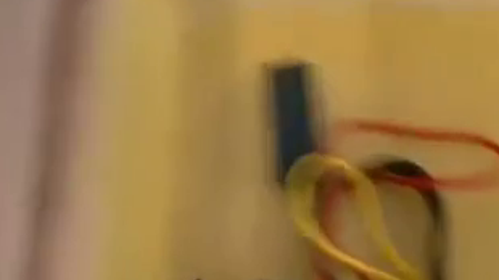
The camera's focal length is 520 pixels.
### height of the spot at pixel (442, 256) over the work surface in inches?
~0.0 inches.

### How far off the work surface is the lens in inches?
~8.1 inches.

